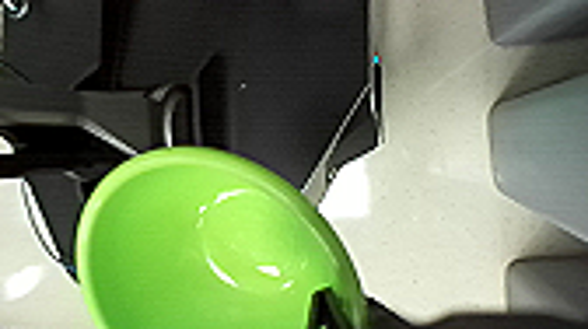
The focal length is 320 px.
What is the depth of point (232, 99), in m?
0.44
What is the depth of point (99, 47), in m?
0.51
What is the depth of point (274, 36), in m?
0.43
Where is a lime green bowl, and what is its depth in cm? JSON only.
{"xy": [211, 250], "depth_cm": 16.7}
